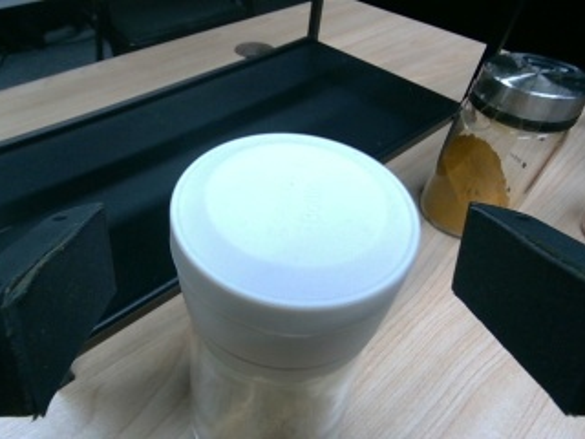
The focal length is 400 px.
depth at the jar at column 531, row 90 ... 21.0 cm
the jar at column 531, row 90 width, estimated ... 5.8 cm
